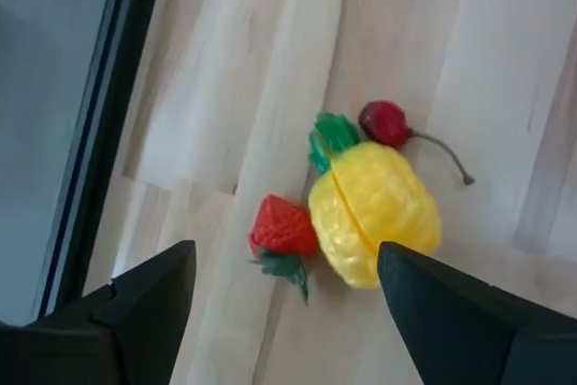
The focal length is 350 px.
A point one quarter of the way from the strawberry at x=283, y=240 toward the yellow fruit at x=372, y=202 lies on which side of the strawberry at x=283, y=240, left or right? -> right
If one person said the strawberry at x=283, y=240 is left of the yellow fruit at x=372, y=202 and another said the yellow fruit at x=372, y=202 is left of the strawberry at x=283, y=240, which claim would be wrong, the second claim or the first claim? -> the second claim
